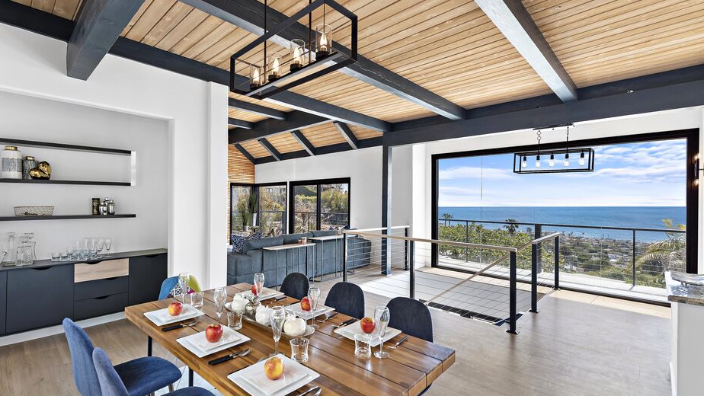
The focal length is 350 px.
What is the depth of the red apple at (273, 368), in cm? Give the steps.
Endpoints: (274, 355), (274, 380)
True size ≈ 9.9 cm
Size in the image = 380 - 355 = 25 px
Distance from the camera = focal length × true size / size in the image = 350 × 9.9 / 25 = 138.6 cm
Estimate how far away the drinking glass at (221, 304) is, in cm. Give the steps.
Endpoints: (217, 288), (221, 320)
True size ≈ 20.3 cm
Size in the image = √((221 - 217)² + (320 - 288)²) = 32 px
Distance from the camera = focal length × true size / size in the image = 350 × 20.3 / 32 = 222.0 cm
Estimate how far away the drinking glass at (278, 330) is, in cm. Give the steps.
Endpoints: (283, 306), (274, 354)
True size ≈ 22.2 cm
Size in the image = √((283 - 274)² + (354 - 306)²) = 49 px
Distance from the camera = focal length × true size / size in the image = 350 × 22.2 / 49 = 158.6 cm
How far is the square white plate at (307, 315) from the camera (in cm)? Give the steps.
Endpoints: (285, 306), (334, 311)
True size ≈ 31.3 cm
Size in the image = √((334 - 285)² + (311 - 306)²) = 49 px
Distance from the camera = focal length × true size / size in the image = 350 × 31.3 / 49 = 223.6 cm
